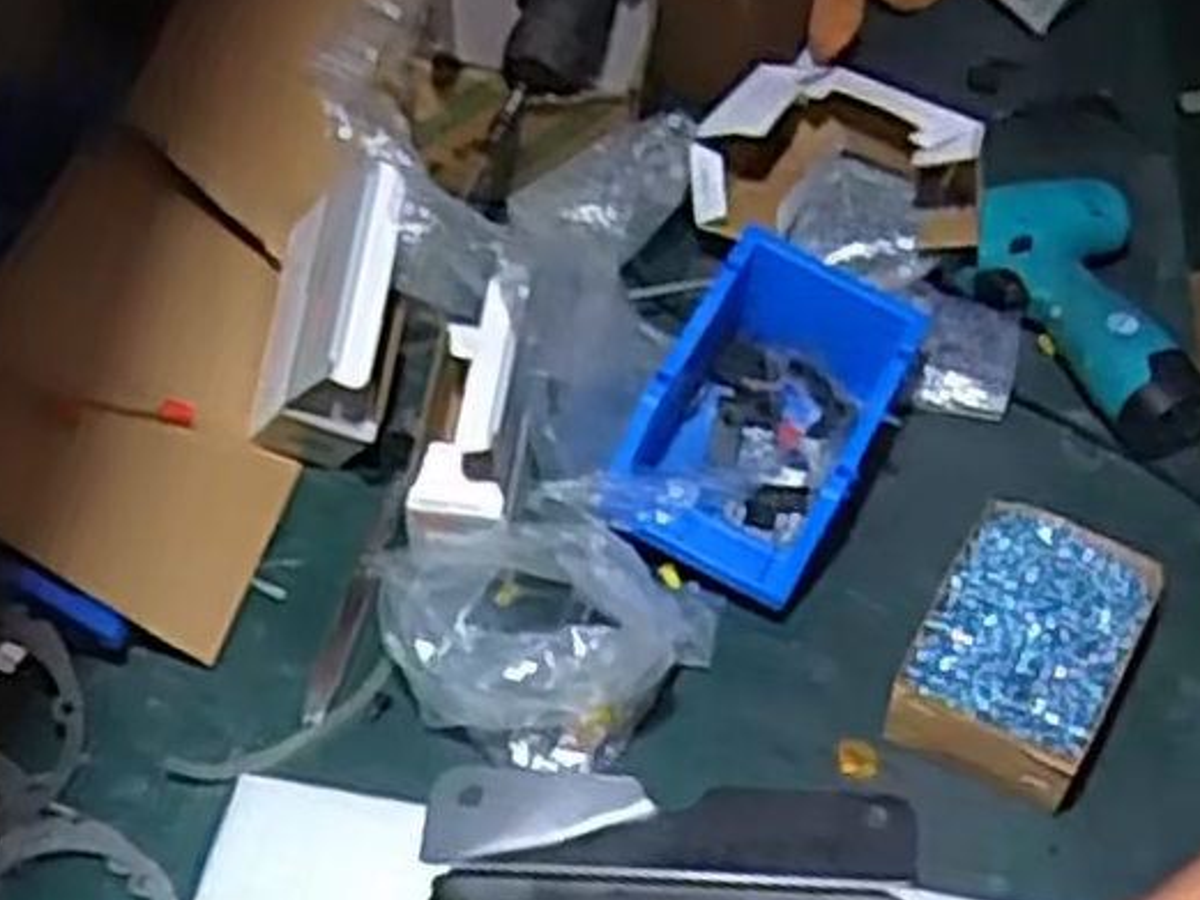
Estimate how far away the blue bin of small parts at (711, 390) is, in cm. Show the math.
Edge pixels: (841, 269), (689, 572)
Physical size: about 18.1 cm
Size in the image = sqrt((841 - 689)^2 + (572 - 269)^2) = 339 px
Focal length: about 1640 px
Depth = focal length * physical size / size in the image = 1640 * 18.1 / 339 = 87.6 cm
